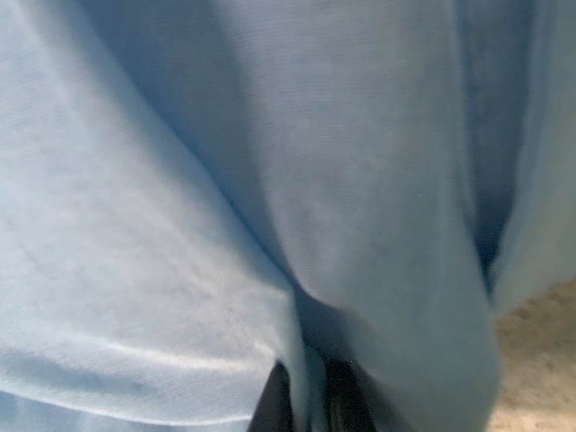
> Camera-wise, the point at (43, 230) or the point at (3, 37), which is closer?
the point at (3, 37)
> What depth does the camera see the point at (432, 13) at in centimeters?
~5.6 centimeters
> How much farther away does the point at (111, 329) sit than the point at (300, 104) in centimeters?
~3.2 centimeters
> What distance separates the point at (15, 195) from the camera in centimeters?
~8.4 centimeters
